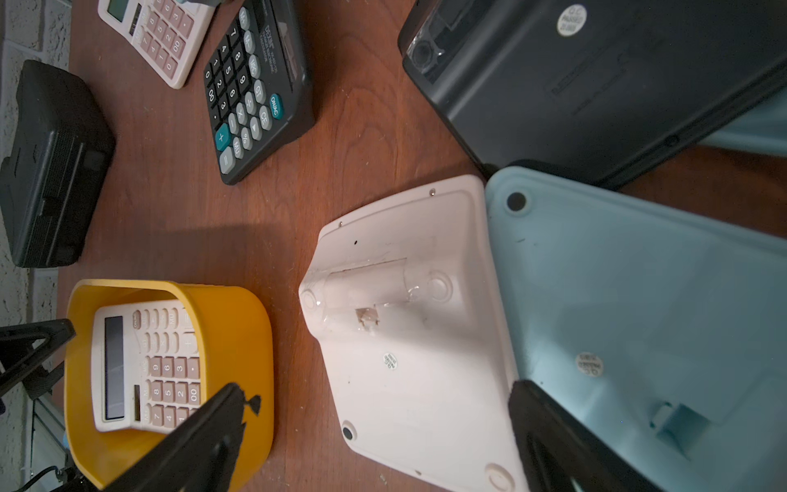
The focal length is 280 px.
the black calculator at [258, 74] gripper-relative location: Left: 9.4 centimeters, up: 10.0 centimeters and forward: 17.7 centimeters.
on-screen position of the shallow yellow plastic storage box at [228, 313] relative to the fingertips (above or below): Above.
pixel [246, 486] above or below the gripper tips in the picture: Below.
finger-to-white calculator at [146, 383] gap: 26.7 centimeters.
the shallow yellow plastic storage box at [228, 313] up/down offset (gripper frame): Down: 4.2 centimeters.
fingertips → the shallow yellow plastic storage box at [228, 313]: 14.8 centimeters.
